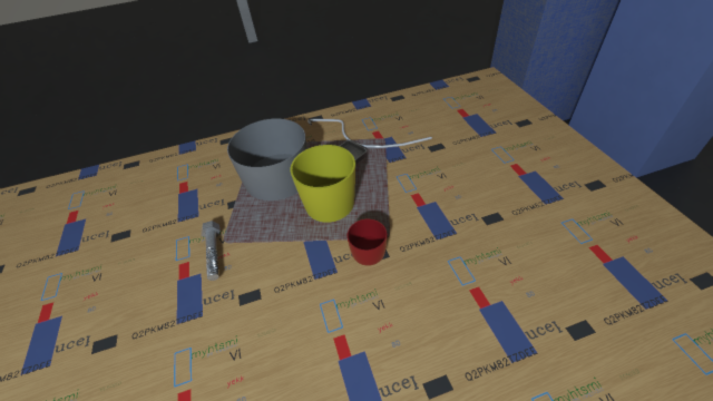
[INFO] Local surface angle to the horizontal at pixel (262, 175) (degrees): 87
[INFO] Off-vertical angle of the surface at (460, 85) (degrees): 90
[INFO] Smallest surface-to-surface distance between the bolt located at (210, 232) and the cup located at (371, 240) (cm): 18.8
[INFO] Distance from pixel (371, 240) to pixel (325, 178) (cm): 14.4
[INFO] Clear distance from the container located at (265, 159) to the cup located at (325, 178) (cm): 0.8
